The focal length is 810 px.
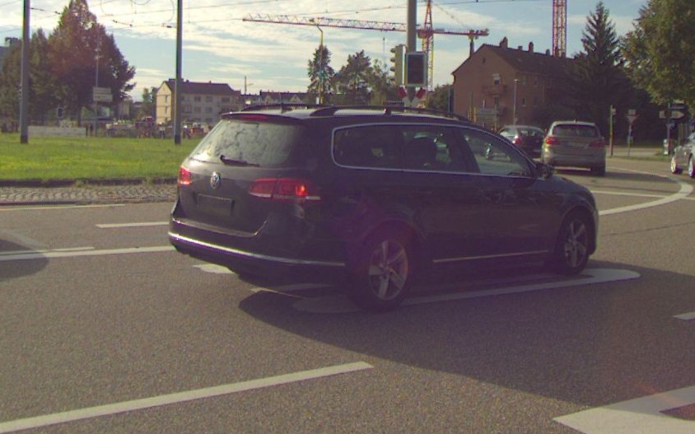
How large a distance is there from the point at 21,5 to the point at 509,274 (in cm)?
3016

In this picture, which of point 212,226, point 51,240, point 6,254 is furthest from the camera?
point 51,240

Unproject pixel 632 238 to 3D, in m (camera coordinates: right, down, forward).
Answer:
(3.45, 0.22, 10.55)

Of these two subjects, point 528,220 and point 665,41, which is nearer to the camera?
point 528,220

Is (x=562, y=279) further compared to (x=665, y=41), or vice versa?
(x=665, y=41)

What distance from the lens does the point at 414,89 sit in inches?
934

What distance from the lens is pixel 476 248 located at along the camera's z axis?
7.11 metres

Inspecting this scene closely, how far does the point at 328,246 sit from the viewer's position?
5833mm

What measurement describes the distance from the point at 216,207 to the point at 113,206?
97 cm

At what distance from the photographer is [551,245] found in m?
8.04

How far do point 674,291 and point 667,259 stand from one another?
5.48 feet

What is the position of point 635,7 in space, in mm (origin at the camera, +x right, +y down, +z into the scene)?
(17904, -12717, 52348)

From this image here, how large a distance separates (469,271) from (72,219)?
16.8 feet

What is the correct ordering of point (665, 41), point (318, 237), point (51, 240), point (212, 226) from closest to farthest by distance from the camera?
point (212, 226)
point (318, 237)
point (51, 240)
point (665, 41)

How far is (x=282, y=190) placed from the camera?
5.24 m

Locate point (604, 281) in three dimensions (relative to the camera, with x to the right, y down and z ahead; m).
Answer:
(2.25, 0.52, 7.70)

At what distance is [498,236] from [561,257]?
1.63m

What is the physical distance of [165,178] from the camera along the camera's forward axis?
5.36 metres

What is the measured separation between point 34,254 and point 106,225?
93.2 inches

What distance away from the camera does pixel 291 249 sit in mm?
5673

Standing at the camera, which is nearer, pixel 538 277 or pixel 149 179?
pixel 149 179

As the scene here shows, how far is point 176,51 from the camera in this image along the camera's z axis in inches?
1560

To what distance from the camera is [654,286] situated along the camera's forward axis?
764cm
